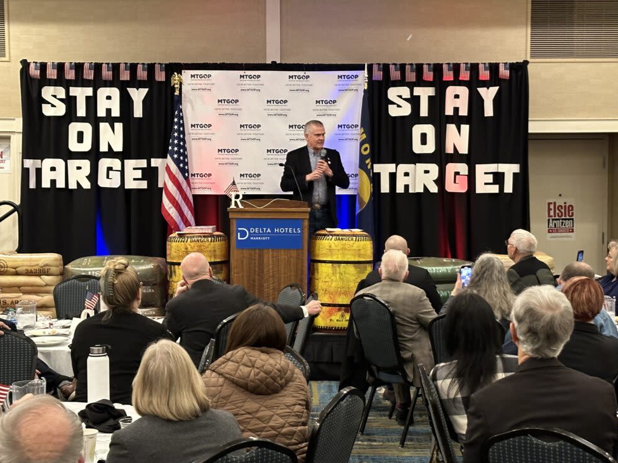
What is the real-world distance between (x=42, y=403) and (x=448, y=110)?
296 inches

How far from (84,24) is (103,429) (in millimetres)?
7183

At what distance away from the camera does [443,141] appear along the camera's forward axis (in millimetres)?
8872

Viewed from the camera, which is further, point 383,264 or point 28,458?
point 383,264

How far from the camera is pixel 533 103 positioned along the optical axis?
30.2 ft

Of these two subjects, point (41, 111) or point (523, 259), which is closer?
point (523, 259)

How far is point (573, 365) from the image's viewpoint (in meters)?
3.37

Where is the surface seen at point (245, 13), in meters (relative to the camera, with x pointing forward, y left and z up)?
(9.15, 0.73, 2.54)

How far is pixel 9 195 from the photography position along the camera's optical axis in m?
9.19

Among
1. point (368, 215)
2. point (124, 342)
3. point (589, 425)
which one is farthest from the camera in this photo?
point (368, 215)

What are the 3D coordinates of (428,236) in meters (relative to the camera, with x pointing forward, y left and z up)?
(8.84, -1.34, -0.06)

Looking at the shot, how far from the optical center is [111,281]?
12.5ft

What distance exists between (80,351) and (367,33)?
6.32 meters

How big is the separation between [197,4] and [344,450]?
745cm

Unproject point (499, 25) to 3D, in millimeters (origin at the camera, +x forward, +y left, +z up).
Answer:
(9167, -2221, 2399)

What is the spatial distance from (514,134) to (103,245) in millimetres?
4777

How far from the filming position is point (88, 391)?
130 inches

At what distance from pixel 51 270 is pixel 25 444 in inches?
255

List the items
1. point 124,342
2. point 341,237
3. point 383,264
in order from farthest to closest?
point 341,237 > point 383,264 > point 124,342

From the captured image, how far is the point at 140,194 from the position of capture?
8.90 metres

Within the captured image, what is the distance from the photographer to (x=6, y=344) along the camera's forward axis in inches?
154

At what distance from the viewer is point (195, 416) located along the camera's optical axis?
2291 mm

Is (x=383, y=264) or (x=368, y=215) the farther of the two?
(x=368, y=215)
